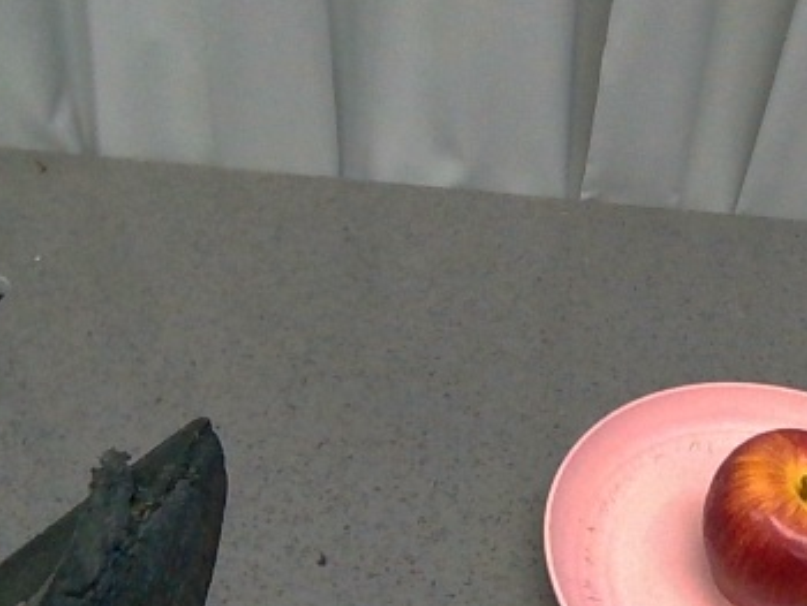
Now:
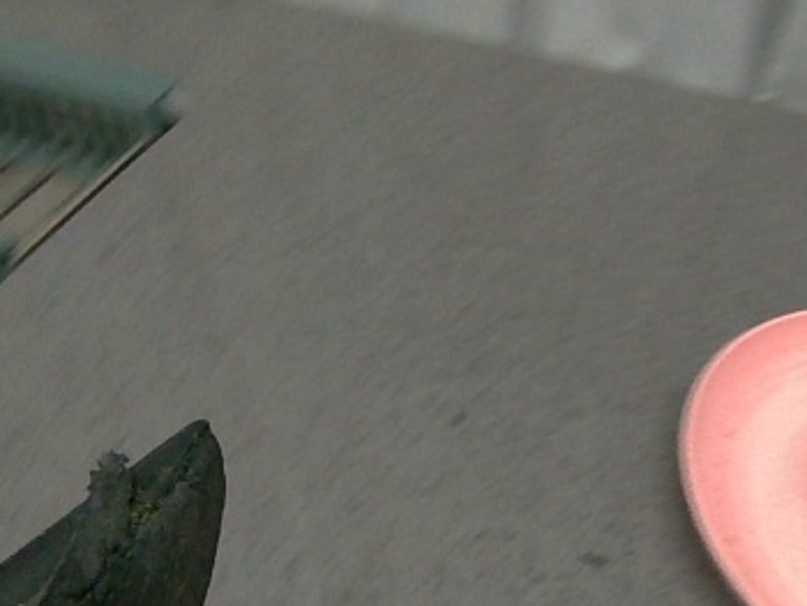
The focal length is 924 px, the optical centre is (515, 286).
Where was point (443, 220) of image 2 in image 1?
[288, 359]
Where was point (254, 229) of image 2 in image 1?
[93, 397]
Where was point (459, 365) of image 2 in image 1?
[319, 504]
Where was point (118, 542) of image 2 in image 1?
on the gripper
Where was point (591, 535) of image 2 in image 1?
out of view
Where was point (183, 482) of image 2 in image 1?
on the gripper
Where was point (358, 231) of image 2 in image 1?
[202, 383]
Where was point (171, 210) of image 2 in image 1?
[1, 391]
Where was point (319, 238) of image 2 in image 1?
[162, 396]
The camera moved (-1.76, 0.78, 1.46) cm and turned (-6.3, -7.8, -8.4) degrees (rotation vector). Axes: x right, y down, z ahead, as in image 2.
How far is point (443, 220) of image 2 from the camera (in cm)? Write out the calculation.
Match in image 1: (288, 359)
Lens distortion: small
With the camera's turn undone = (288, 359) rotated by (6.3, 7.8, 8.4) degrees = (417, 233)
Shift in x = 417 - 443 = -26 px
Pixels from centre = 417 - 515 = -98 px
Depth = (focal length * move right - pixels from centre * move ahead) / shift = (924 * (-1.76) - (-98) * 1.46) / (-26) = (-1626.24 - (-143.08)) / (-26) = -1483.16 / (-26) = 57.0 cm
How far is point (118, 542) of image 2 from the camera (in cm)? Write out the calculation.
Match in image 1: it moves with the camera, so can't triangulate
Depth by eye ≈ 7.8 cm
